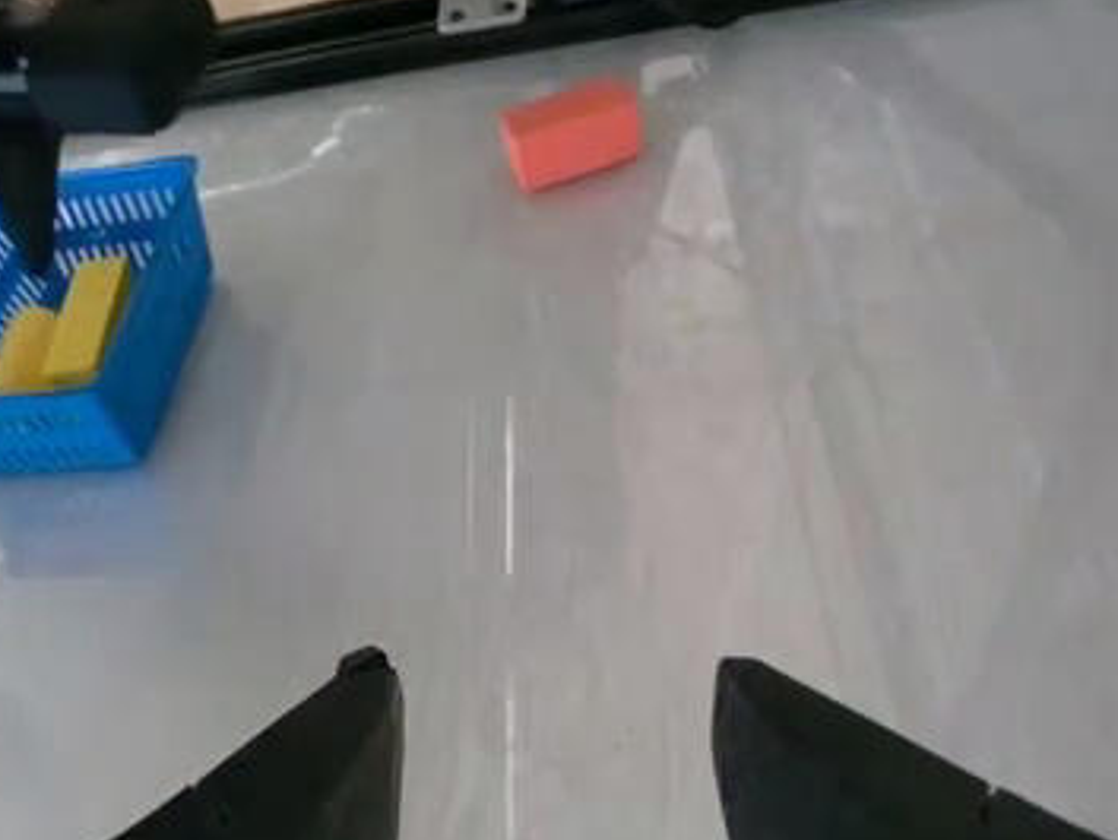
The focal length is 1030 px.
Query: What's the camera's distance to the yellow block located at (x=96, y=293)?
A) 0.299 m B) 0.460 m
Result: B)
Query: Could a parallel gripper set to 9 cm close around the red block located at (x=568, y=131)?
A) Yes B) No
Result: A)
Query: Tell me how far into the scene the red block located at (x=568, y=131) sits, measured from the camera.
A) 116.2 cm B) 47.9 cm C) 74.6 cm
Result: B)
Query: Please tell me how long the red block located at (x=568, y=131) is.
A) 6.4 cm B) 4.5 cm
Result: A)
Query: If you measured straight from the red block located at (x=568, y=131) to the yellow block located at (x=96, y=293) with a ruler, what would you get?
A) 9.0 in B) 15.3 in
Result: A)
